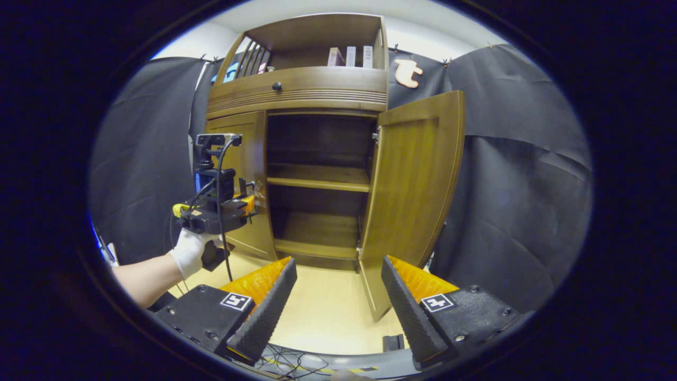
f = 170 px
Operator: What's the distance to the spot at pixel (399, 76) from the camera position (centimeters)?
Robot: I'd say 74.2 cm.
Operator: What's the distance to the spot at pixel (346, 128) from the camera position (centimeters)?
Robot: I'd say 69.2 cm.
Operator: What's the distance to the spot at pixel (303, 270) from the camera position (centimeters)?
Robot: I'd say 57.4 cm.
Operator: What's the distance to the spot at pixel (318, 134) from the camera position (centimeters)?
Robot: I'd say 70.5 cm.
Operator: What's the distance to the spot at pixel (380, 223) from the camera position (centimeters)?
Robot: I'd say 36.7 cm.
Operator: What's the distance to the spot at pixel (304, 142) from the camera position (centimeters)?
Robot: I'd say 71.8 cm.
